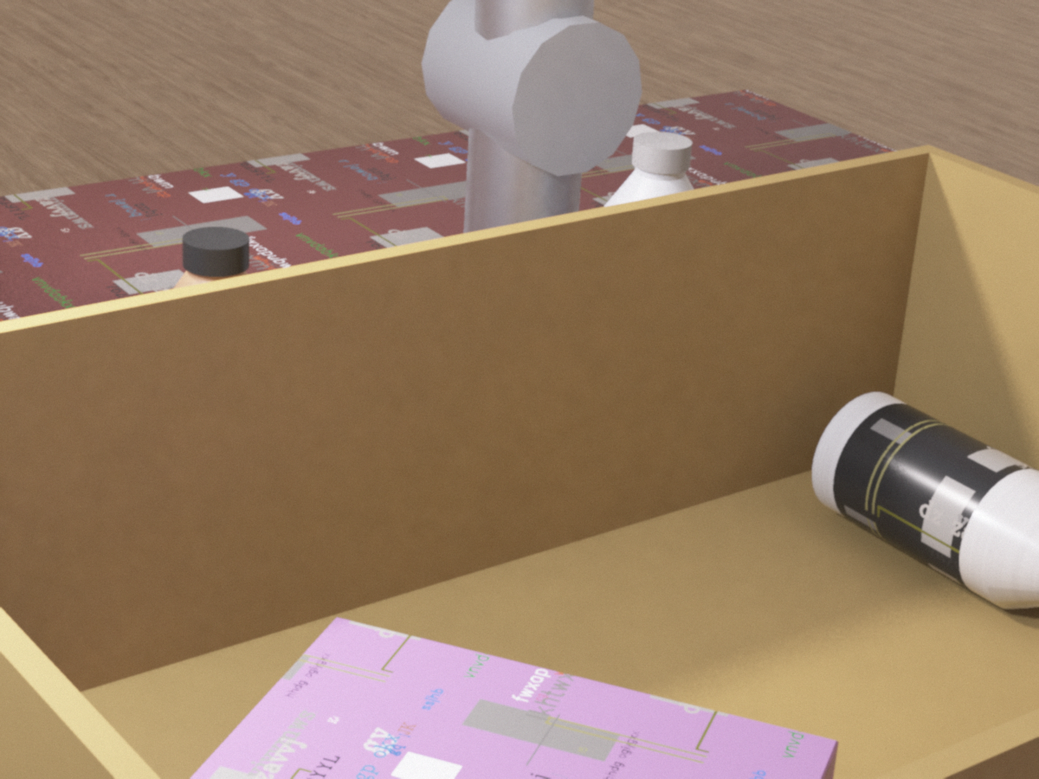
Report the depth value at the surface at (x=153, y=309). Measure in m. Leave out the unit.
0.811
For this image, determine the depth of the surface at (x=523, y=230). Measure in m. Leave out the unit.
0.911
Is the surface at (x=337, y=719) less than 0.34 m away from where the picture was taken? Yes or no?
no
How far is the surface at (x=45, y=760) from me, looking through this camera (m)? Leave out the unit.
0.561
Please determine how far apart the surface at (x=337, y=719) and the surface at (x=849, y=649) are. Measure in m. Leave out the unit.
0.279
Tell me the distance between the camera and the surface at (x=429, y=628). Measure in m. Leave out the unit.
0.921
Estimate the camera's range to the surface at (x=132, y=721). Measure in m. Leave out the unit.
0.841
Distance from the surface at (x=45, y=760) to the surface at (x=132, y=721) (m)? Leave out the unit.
0.283
